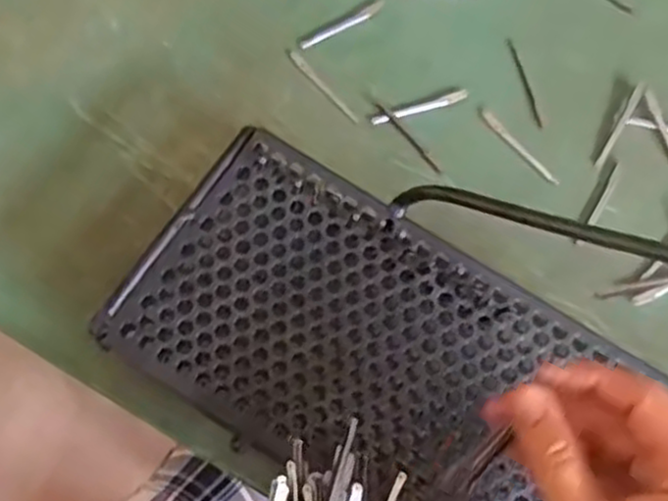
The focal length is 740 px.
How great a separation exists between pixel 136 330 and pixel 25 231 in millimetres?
124

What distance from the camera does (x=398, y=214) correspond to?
409 millimetres

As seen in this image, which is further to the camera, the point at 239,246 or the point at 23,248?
the point at 23,248

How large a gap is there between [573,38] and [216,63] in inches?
9.80

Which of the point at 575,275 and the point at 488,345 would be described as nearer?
the point at 488,345

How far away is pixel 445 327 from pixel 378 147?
0.486 feet

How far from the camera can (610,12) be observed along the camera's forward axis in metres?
0.537

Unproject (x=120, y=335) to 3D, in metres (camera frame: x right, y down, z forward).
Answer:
(-0.112, 0.044, 0.383)

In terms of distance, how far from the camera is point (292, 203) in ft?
1.328

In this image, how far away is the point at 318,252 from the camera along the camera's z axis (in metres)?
0.399

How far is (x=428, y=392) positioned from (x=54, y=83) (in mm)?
315

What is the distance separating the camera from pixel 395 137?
0.495 m

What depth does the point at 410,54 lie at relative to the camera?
514mm

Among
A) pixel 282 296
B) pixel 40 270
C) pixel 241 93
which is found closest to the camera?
pixel 282 296

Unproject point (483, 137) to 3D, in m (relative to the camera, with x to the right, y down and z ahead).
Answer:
(0.098, -0.074, 0.498)

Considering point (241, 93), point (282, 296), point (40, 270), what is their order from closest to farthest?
1. point (282, 296)
2. point (40, 270)
3. point (241, 93)

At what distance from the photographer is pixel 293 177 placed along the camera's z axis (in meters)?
0.407

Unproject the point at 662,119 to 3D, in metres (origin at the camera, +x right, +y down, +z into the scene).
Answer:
(0.216, -0.087, 0.503)

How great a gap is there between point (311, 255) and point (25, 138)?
21.5 centimetres

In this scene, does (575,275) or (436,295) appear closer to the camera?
(436,295)

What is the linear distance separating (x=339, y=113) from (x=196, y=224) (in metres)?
0.147

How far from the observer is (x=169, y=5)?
0.514 m

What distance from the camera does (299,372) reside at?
0.378m
